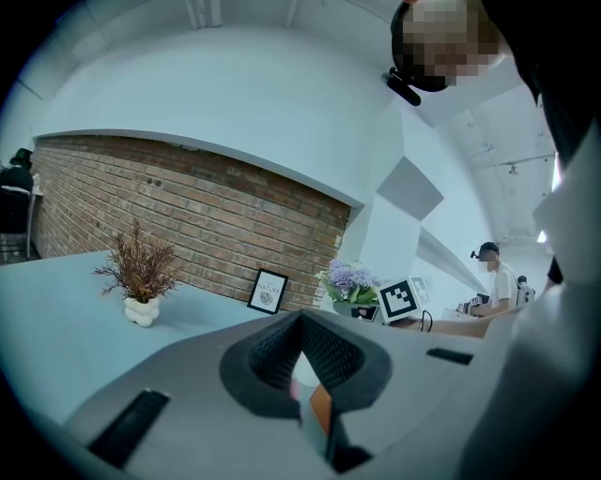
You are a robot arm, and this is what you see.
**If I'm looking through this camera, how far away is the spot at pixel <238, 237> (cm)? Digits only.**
64.0

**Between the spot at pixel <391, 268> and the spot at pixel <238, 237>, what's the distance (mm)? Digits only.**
776

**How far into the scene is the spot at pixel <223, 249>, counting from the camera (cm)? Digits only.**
62.3

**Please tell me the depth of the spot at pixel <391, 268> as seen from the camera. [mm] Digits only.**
654

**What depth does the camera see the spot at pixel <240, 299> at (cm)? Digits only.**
64.4

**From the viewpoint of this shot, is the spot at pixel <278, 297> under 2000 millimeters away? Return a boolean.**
true

